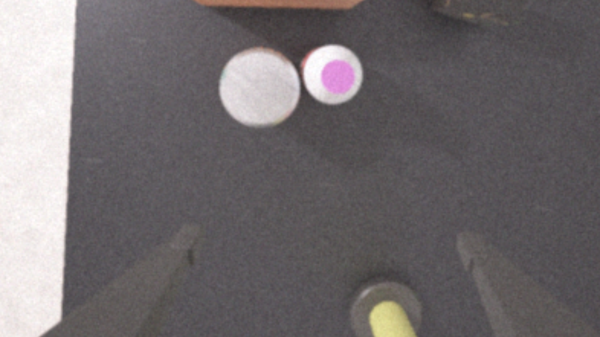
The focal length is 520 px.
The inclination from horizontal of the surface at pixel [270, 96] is 0°.
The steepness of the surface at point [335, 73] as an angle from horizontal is 0°.
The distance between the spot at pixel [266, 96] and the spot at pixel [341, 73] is 3.0in.
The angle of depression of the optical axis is 77°.
